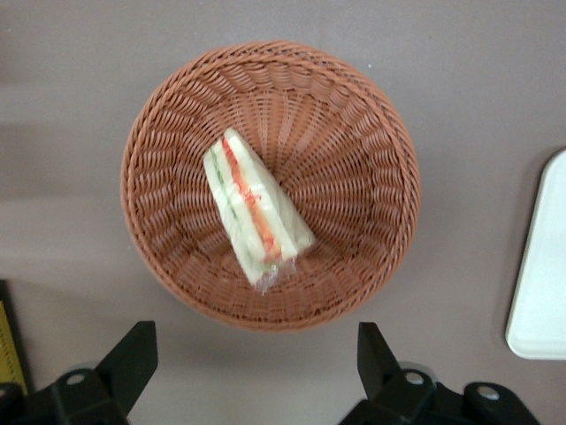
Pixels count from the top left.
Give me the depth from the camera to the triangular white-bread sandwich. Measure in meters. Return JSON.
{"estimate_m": 0.281}
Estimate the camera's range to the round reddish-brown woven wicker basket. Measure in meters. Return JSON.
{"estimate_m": 0.351}
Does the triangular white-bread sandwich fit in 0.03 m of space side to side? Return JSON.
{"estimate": false}
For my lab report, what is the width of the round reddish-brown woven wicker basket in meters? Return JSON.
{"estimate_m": 0.287}
